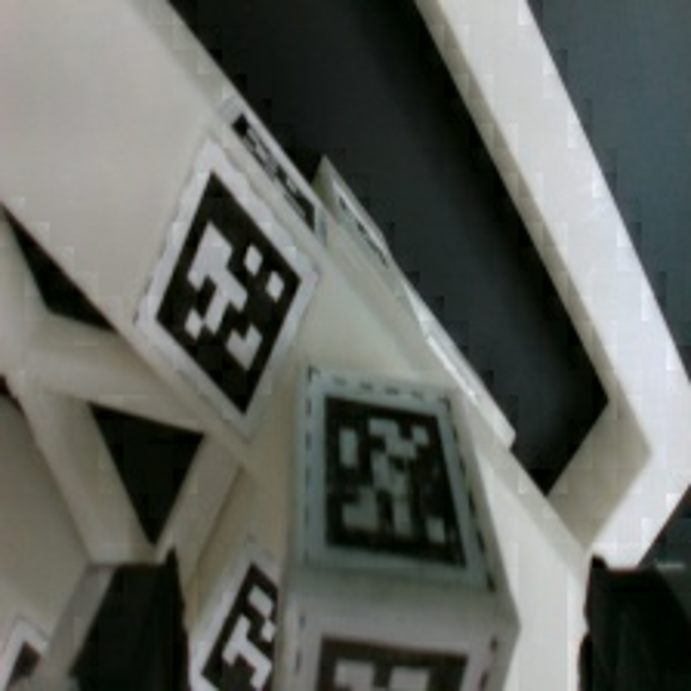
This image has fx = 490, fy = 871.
Which is nearest the camera out of the surface at (300, 168) and the surface at (279, 242)?
Answer:
the surface at (279, 242)
Report the depth value at the surface at (300, 498). (in centimetres) A rough figure will do.
Answer:
7cm
please estimate depth for the surface at (337, 78)
(in centimetres) A rough figure will do.
Answer:
18cm
What's nearer the camera in this picture, the surface at (353, 81) or the surface at (245, 257)?
Answer:
the surface at (245, 257)
